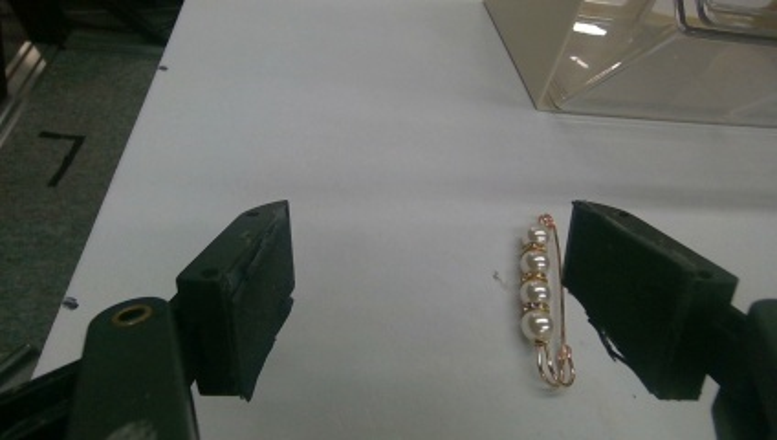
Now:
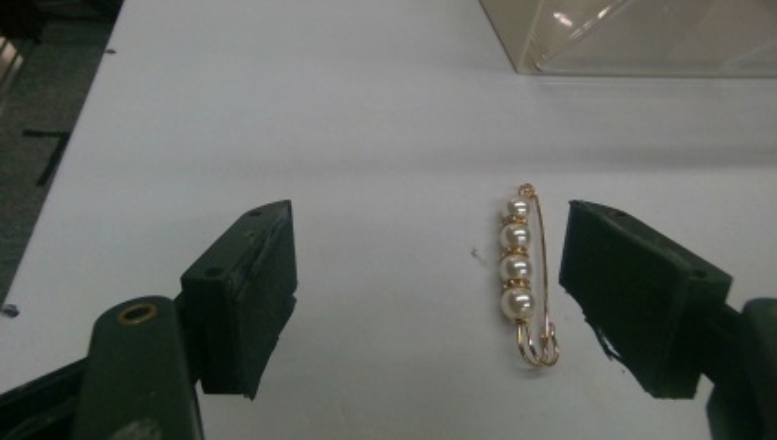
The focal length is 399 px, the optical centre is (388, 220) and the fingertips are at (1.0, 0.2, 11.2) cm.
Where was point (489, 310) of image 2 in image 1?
[509, 330]
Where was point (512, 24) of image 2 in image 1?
[534, 65]
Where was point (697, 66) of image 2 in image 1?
[704, 113]
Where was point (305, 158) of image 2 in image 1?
[338, 178]
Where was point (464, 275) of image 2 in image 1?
[485, 296]
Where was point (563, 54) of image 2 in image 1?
[581, 95]
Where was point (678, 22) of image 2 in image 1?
[687, 70]
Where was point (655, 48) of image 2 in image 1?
[666, 94]
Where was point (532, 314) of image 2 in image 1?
[550, 336]
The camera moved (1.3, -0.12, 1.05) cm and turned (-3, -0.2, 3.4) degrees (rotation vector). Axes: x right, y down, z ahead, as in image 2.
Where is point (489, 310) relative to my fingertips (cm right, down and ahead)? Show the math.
Same point in image 1: (509, 330)
Lens distortion: small
Corrected for the turn = (509, 330) rotated by (3, 0.2, -3.4) degrees = (515, 301)
Disparity in x = 515 - 489 = 26 px
Pixels from centre = 515 - 388 = 127 px
Depth = (focal length * move right - pixels from centre * move ahead) / disparity = (399 * 1.3 - 127 * 1.05) / 26 = (518.7 - 133.35) / 26 = 385.35 / 26 = 14.8 cm
Right of the camera = (x - centre x) * depth / focal length = (489 - 388) * 14.8 / 399 = 3.7 cm
Down from the camera = (y - centre y) * depth / focal length = (310 - 220) * 14.8 / 399 = 3.3 cm
From the fingertips = (right, down, depth) - fingertips = (3.7, 3.3, 14.8) - (1.0, 0.2, 11.2) = (2.7, 3.1, 3.6) cm
Between the fingers? no
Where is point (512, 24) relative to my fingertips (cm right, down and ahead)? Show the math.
Same point in image 1: (534, 65)
Lens distortion: small
Corrected for the turn = (534, 65) rotated by (3, 0.2, -3.4) degrees = (529, 32)
Disparity in x = 529 - 512 = 17 px
Pixels from centre = 529 - 388 = 141 px
Depth = (focal length * move right - pixels from centre * move ahead) / disparity = (399 * 1.3 - 141 * 1.05) / 17 = (518.7 - 148.05) / 17 = 370.65 / 17 = 21.8 cm
Right of the camera = (x - centre x) * depth / focal length = (512 - 388) * 21.8 / 399 = 6.8 cm
Down from the camera = (y - centre y) * depth / focal length = (24 - 220) * 21.8 / 399 = -10.7 cm
From the fingertips = (right, down, depth) - fingertips = (6.8, -10.7, 21.8) - (1.0, 0.2, 11.2) = (5.8, -10.9, 10.6) cm
Between the fingers? no
